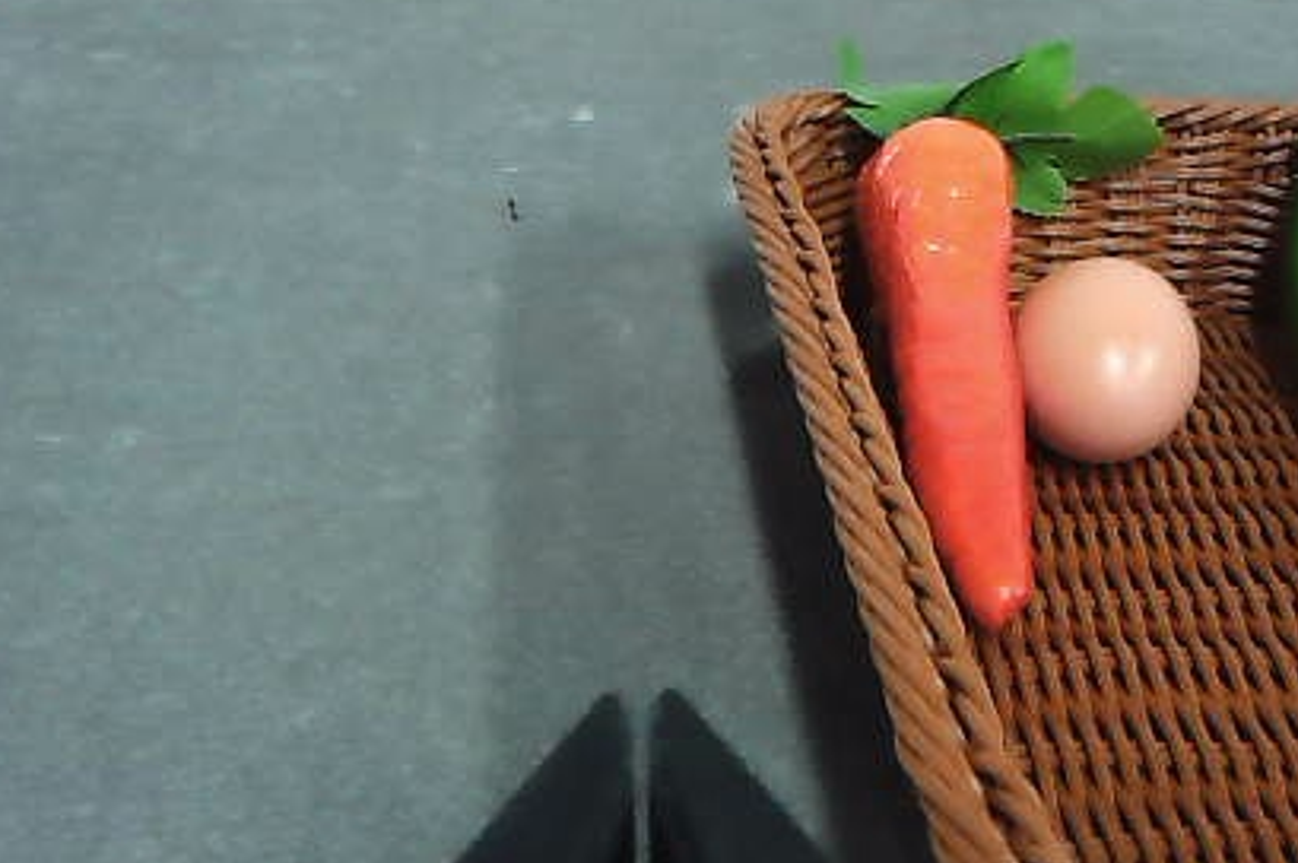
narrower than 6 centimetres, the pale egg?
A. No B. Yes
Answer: B. Yes
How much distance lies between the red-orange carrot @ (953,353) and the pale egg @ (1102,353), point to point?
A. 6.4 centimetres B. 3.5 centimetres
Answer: B. 3.5 centimetres
